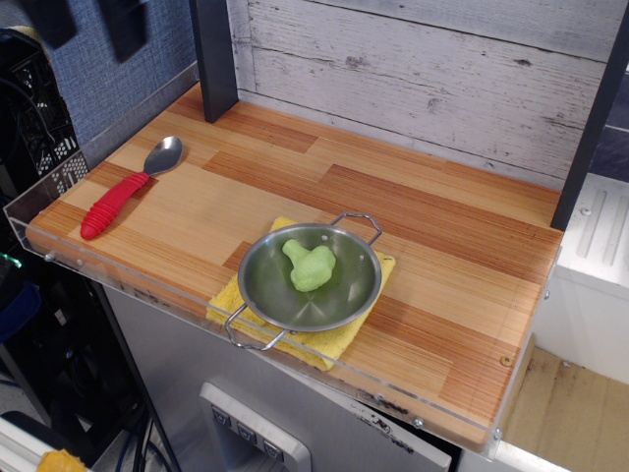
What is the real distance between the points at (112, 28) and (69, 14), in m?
0.064
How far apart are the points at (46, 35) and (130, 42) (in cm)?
5.8
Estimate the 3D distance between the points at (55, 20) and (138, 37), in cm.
5.8
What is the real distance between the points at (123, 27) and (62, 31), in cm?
6.9
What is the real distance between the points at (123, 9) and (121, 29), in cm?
1.1
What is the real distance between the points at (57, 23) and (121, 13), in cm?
7.0
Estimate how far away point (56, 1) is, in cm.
37.5
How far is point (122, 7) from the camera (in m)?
0.337
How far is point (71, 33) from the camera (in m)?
0.393
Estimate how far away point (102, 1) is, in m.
0.333
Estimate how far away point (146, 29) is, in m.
0.366
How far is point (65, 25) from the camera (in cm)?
38.6
